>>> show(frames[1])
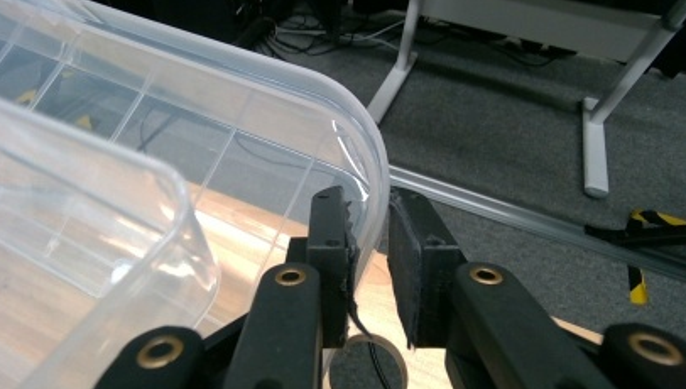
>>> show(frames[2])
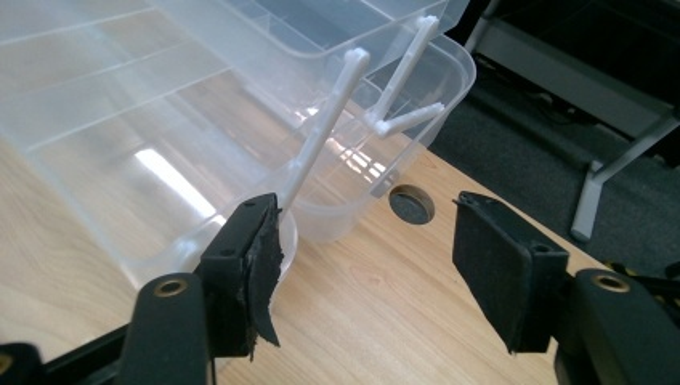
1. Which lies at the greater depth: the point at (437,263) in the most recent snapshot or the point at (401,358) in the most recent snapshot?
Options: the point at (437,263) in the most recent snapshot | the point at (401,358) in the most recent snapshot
the point at (437,263) in the most recent snapshot
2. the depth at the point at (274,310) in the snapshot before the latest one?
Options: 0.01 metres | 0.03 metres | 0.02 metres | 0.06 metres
0.06 metres
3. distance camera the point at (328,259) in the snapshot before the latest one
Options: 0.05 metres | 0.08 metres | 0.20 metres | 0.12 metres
0.08 metres
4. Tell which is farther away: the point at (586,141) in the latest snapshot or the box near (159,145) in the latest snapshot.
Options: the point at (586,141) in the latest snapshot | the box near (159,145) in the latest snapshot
the point at (586,141) in the latest snapshot
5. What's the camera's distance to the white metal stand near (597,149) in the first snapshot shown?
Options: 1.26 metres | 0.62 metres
1.26 metres
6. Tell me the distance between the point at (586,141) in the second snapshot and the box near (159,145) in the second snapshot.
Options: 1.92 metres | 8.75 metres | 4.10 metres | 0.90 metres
1.92 metres
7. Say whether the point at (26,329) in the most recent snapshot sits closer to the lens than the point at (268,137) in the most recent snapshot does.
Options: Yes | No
Yes
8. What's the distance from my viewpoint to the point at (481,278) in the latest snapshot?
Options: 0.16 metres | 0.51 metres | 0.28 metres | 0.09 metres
0.09 metres
